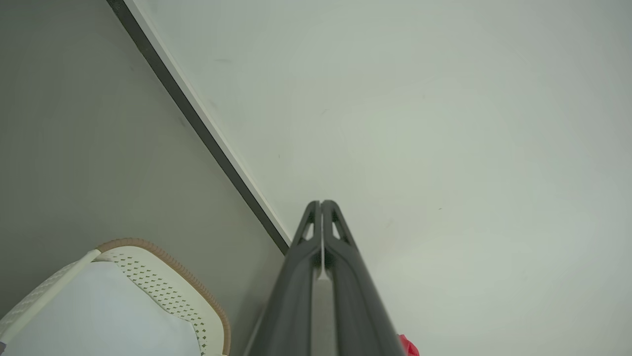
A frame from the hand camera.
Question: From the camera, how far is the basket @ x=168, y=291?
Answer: Maybe 426mm.

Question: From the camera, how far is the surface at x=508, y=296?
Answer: Maybe 934mm.

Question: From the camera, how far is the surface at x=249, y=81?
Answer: Maybe 609mm.

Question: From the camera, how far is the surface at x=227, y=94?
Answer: Maybe 636mm.

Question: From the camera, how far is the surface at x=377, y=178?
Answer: Maybe 719mm.

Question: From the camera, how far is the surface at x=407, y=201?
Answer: Maybe 751mm.

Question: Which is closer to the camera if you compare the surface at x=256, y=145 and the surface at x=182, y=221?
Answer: It looks like the surface at x=182, y=221 is nearer.

